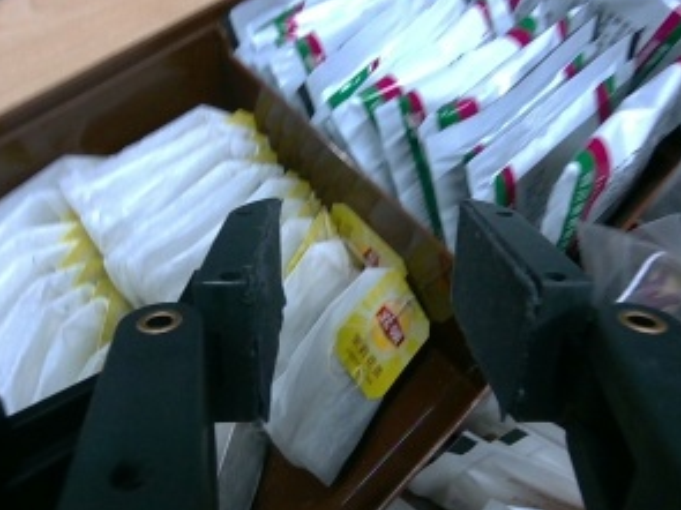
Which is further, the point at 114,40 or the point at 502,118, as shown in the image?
the point at 114,40

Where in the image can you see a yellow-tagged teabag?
[342,363]

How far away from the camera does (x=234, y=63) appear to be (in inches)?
6.05

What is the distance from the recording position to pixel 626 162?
136 mm

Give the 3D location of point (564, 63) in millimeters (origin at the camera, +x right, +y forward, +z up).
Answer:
(68, 153, 59)

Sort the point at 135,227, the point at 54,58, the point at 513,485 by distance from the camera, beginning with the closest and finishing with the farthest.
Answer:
the point at 513,485, the point at 135,227, the point at 54,58

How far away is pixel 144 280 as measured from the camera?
0.131 meters

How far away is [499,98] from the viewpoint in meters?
0.141

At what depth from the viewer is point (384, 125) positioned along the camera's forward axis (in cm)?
14.3

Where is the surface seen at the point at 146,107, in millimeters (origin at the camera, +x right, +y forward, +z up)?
(-58, 150, 45)

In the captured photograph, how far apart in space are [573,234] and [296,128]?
0.282 ft

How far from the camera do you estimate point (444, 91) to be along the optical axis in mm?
145

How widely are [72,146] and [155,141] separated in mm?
23

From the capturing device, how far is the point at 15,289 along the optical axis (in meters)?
0.125

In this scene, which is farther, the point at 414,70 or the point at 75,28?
the point at 75,28

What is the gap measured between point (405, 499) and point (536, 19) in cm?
15.3

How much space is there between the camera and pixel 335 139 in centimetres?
14.8

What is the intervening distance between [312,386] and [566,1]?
14.6 centimetres
